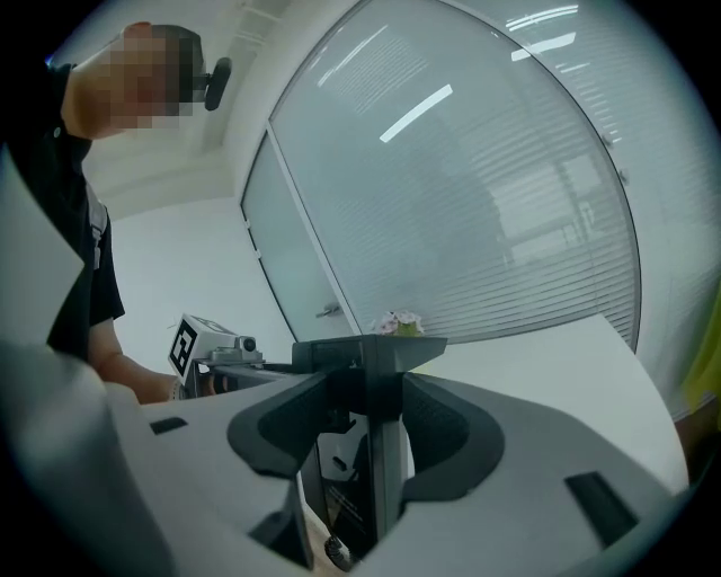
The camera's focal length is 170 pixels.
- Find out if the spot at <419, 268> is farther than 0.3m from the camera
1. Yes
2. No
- 1
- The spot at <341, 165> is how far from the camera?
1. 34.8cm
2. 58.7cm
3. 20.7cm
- 2
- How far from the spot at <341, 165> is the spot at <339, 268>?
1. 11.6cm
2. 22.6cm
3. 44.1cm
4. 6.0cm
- 3
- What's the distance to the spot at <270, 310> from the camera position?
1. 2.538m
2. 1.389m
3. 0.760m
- 2
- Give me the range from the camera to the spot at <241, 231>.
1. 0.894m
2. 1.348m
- 2
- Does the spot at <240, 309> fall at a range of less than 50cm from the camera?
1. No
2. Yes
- 1
